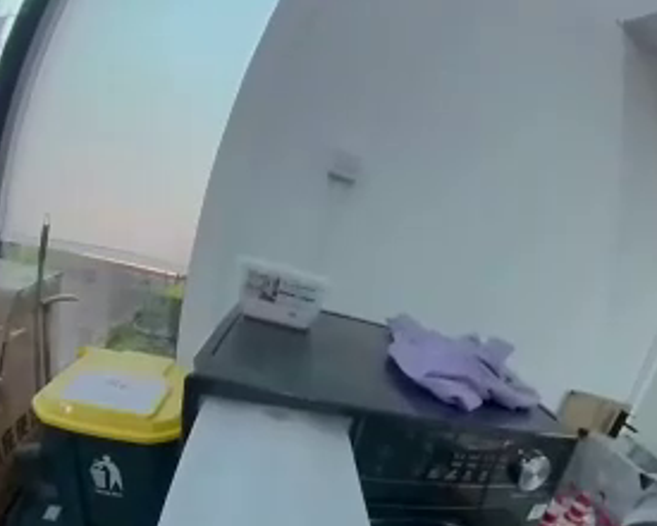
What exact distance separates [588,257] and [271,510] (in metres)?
1.622

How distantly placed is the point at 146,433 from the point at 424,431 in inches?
25.26

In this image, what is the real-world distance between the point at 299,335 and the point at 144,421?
0.435 m

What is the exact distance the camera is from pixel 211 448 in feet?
1.064

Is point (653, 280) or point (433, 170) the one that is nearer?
point (433, 170)

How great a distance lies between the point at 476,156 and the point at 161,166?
1.088 m

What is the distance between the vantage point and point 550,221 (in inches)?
51.12

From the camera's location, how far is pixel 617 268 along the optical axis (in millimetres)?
1381

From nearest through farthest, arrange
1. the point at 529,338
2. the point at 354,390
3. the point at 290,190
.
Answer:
1. the point at 354,390
2. the point at 290,190
3. the point at 529,338

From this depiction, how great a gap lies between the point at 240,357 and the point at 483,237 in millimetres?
1068

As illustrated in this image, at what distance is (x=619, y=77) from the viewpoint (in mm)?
1262

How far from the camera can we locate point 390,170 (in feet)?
3.968

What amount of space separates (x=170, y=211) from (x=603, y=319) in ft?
6.235

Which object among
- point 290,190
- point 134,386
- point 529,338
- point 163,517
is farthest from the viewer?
point 529,338

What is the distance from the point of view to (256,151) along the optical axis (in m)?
1.148

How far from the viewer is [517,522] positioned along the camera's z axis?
42.1 centimetres

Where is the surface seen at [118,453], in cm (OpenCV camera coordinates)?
(-50.7, 38.2, 74.3)

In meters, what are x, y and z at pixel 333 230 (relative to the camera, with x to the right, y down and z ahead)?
(0.014, -0.101, 1.204)

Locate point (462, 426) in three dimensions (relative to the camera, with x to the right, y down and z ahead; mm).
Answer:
(164, 203, 401)

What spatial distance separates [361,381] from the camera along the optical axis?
478mm

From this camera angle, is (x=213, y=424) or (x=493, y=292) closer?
(x=213, y=424)

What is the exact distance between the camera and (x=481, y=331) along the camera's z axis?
1302mm

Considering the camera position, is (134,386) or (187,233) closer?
(134,386)
